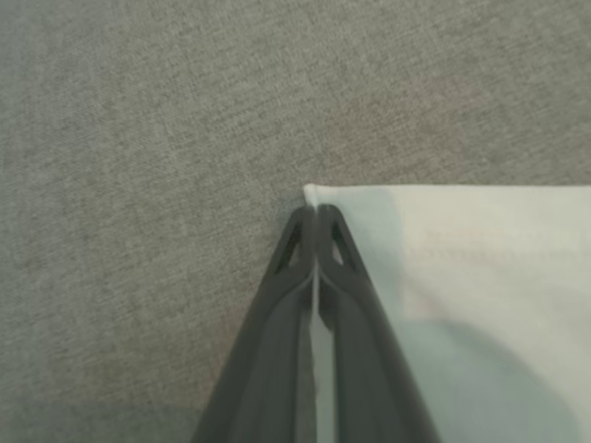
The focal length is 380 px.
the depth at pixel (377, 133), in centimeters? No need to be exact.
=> 10
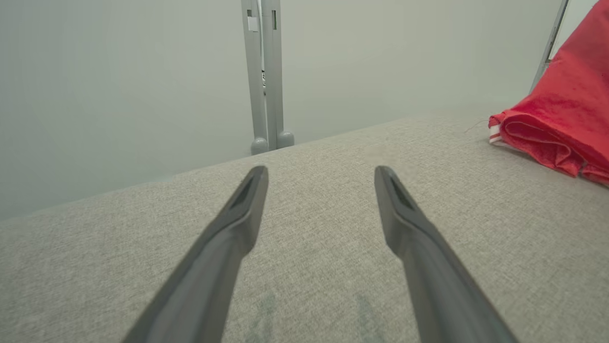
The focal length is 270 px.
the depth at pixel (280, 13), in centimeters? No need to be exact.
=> 52
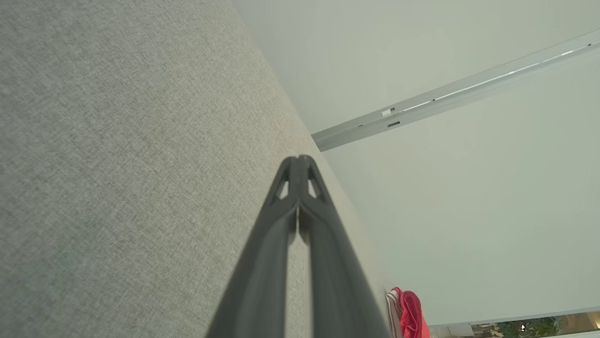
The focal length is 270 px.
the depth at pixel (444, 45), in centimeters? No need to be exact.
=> 61
